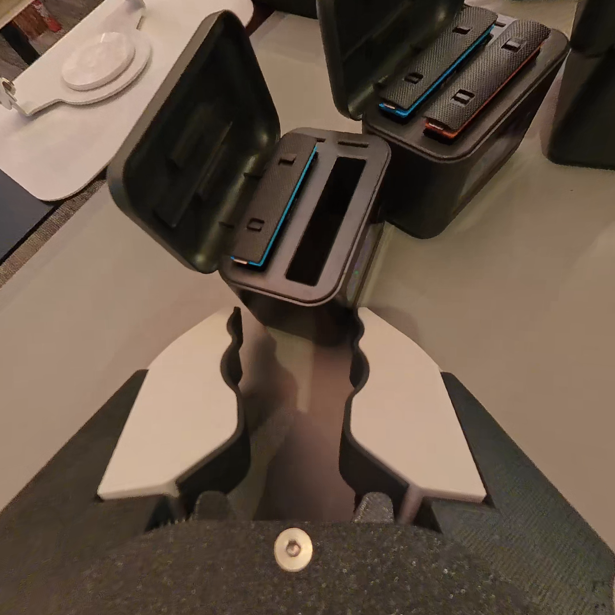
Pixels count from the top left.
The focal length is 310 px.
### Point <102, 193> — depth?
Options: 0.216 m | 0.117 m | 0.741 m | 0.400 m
0.216 m

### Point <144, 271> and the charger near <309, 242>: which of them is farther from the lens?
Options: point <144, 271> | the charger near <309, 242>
point <144, 271>

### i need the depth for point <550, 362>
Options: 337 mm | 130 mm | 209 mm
130 mm

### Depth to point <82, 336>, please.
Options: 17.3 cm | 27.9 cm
17.3 cm

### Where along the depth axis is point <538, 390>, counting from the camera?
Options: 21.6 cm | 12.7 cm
12.7 cm

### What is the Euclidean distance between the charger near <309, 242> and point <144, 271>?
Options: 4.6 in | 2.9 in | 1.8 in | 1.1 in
4.6 in

